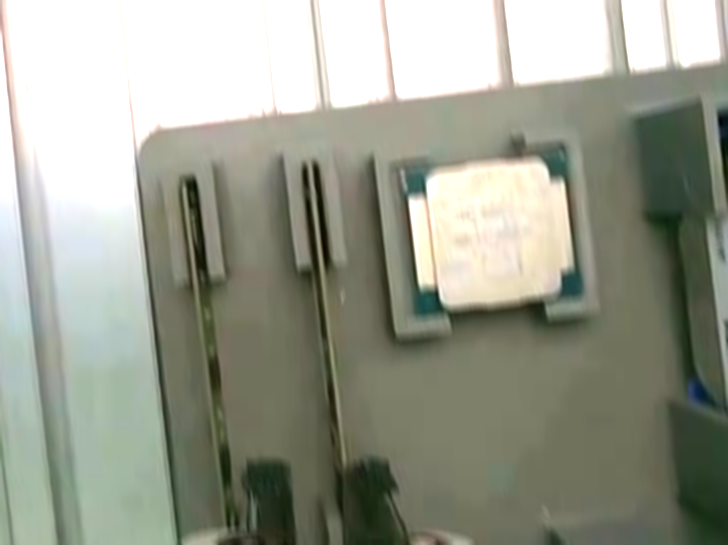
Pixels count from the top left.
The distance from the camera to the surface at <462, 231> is 247 mm.
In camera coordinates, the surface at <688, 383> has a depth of 274 mm.
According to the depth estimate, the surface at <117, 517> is 256 mm from the camera.
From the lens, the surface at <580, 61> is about 270 mm away.
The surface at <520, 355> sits 265 mm from the camera.
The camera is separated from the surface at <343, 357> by 257 mm.
